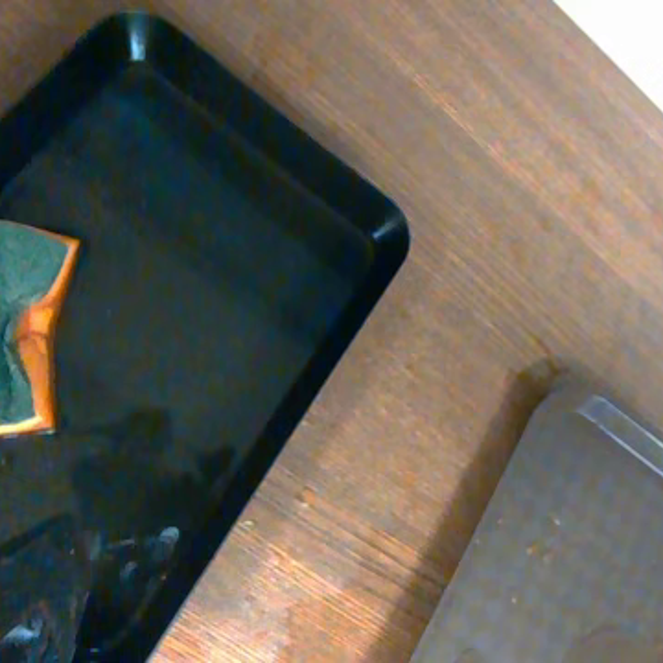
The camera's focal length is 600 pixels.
Is the pointing axis of your fingers within 2 inches of the black tray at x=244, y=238? Return a boolean.
Answer:
False
If the end effector travels 8 inches straight along where it's pointed, does it stop short of the black tray? Return a boolean.
Answer:
True
